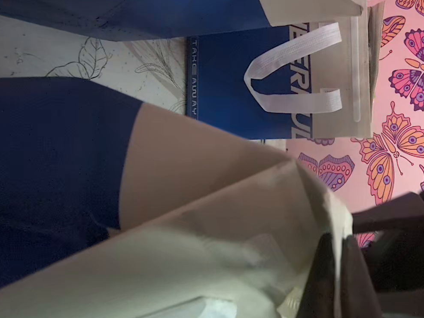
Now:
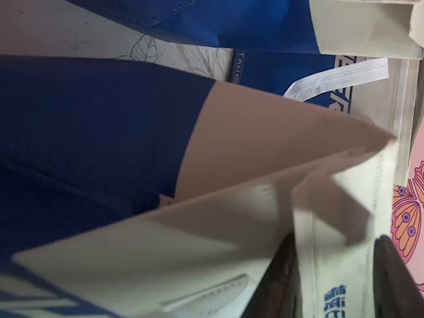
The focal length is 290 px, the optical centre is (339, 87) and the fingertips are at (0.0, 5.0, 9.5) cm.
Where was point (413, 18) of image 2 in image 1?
out of view
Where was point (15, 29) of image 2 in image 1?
out of view
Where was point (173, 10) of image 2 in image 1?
[117, 6]
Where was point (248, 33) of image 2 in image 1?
[199, 18]
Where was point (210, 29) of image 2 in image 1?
[160, 20]
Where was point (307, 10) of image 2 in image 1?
out of view
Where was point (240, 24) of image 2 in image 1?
[189, 10]
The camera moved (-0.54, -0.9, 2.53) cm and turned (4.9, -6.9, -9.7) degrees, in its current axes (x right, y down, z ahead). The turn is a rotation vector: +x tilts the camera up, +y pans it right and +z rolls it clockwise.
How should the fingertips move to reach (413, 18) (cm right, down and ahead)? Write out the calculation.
In image 1: out of view, so can't triangulate
Depth ≈ 16.6 cm
Right of the camera ≈ 4.2 cm
Down from the camera ≈ -3.7 cm
Offset = (right, down, depth) - fingertips = (4.2, -3.7, 16.6) - (0.0, 5.0, 9.5) = (4.2, -8.7, 7.1) cm
Would the fingertips close on that exact spot? no
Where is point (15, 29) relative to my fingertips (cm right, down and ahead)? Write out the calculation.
In image 1: out of view, so can't triangulate
Depth ≈ 20.2 cm
Right of the camera ≈ -22.7 cm
Down from the camera ≈ -3.9 cm
Offset = (right, down, depth) - fingertips = (-22.7, -3.9, 20.2) - (0.0, 5.0, 9.5) = (-22.7, -8.9, 10.7) cm
Would the fingertips close on that exact spot? no
